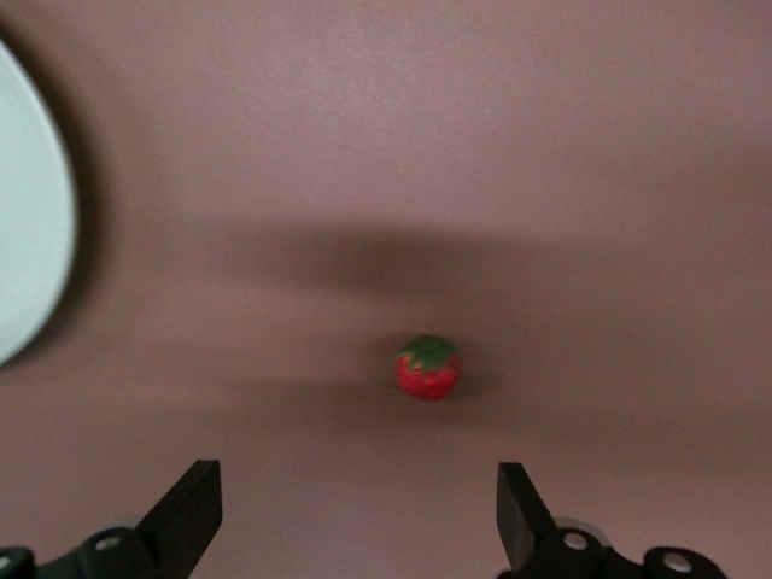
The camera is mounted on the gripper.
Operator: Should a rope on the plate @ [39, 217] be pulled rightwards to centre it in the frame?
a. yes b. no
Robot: a.
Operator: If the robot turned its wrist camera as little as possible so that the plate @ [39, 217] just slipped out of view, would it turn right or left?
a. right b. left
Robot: a.
